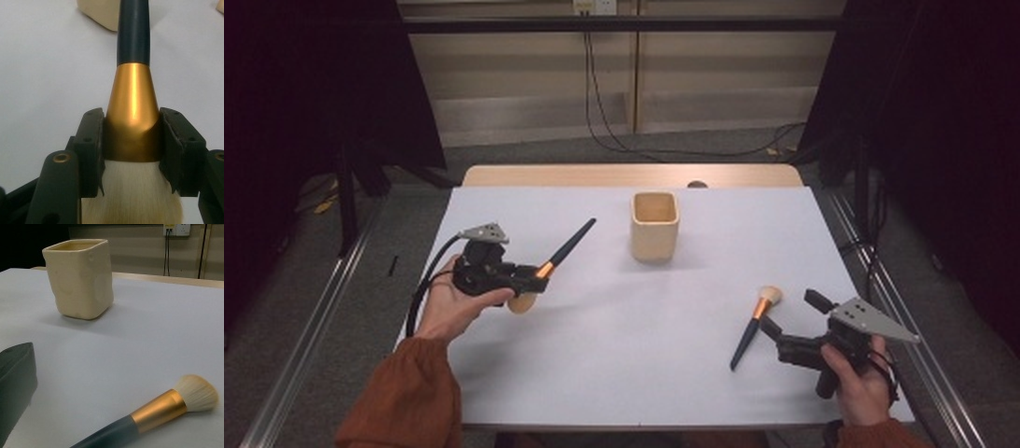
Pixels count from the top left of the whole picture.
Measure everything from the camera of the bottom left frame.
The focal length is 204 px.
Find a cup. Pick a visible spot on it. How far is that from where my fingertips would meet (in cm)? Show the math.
Where the fingertips would meet: pixel (131, 347), depth ≈ 11.2 cm
Cup: pixel (79, 277), depth ≈ 28.3 cm
Forward = object depth - fingertip depth = 28.3 - 11.2 = 17.1 cm
Right of the fingertips ≈ -5.8 cm
Down from the fingertips ≈ -8.7 cm
Straight-line distance = sqrt(forward^2 + right^2 + down^2) = sqrt(17.1^2 + (-5.8)^2 + (-8.7)^2) = 20.0 cm
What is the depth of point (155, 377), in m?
0.22
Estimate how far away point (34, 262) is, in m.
1.30
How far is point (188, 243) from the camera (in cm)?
135.4
